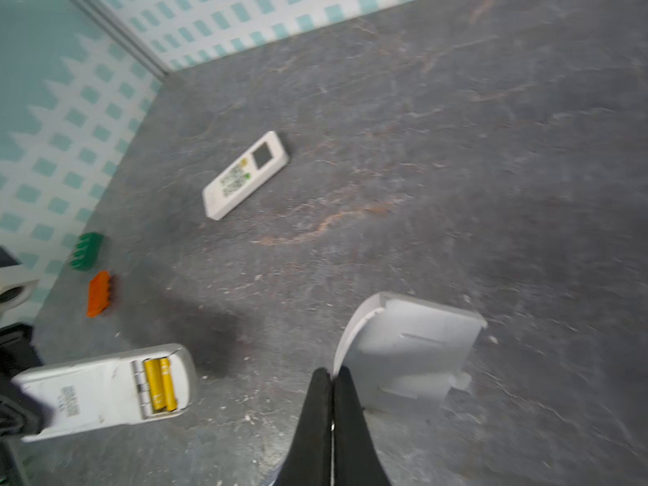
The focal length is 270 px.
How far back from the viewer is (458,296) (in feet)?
0.681

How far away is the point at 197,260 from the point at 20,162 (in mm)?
510

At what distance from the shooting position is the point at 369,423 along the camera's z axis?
0.210 meters

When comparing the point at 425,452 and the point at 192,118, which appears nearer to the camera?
the point at 425,452

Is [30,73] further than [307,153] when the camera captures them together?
Yes

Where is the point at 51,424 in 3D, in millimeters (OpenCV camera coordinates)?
(-229, 142, 243)

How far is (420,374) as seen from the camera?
9.5 cm

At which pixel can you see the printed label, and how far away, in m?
(67, 399), 0.240 m

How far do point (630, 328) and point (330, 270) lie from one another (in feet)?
0.690

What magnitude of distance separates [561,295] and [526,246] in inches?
1.44

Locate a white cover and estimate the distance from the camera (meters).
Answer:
(409, 349), 0.094 meters

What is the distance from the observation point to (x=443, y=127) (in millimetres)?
259

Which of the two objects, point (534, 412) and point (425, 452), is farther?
point (425, 452)

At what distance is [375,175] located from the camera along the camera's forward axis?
0.280 m

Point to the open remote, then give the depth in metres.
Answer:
(101, 386), 0.238 metres

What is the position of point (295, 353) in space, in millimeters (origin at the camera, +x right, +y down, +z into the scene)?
(-27, 96, 259)

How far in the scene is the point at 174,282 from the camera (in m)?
0.382

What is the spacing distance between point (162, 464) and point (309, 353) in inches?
7.72

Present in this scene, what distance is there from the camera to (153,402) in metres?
0.238

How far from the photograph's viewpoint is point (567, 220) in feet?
0.618
